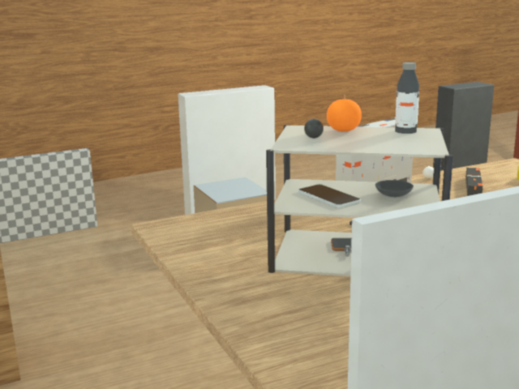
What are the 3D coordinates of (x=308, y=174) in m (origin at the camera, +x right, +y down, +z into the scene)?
(0.367, -0.149, 4.885)

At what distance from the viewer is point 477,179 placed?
6.559ft

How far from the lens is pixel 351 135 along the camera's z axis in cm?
151.1

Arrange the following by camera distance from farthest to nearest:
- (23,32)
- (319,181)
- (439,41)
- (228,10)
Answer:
(439,41), (228,10), (23,32), (319,181)

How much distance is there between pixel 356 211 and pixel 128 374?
139.2 cm

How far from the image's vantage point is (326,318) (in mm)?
1277

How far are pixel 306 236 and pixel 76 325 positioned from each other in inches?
59.95

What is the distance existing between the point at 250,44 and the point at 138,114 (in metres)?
1.066

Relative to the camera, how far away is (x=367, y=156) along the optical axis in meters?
1.905

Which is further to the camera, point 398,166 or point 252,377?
point 398,166

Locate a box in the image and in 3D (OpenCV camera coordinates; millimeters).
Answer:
(473, 181), at (649, -38, 1977)

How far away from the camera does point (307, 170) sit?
4987 millimetres

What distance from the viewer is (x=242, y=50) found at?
5143 mm

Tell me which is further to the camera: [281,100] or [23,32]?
[281,100]

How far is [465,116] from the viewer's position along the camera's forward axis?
3.590m

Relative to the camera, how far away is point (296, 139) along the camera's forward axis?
1484mm

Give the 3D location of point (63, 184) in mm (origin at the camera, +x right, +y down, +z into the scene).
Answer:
(-1131, -59, 3769)

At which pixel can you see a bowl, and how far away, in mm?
[394, 187], 1564 mm

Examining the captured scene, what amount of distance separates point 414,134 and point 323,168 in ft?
11.612
